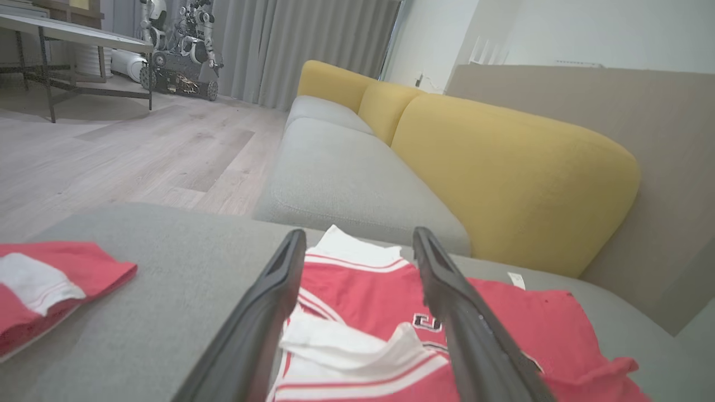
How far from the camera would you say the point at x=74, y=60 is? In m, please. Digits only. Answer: 2.25
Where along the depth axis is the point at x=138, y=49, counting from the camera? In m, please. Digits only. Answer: 1.56
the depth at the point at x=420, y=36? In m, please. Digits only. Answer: 2.36
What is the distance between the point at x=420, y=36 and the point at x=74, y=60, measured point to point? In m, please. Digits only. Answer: 3.07
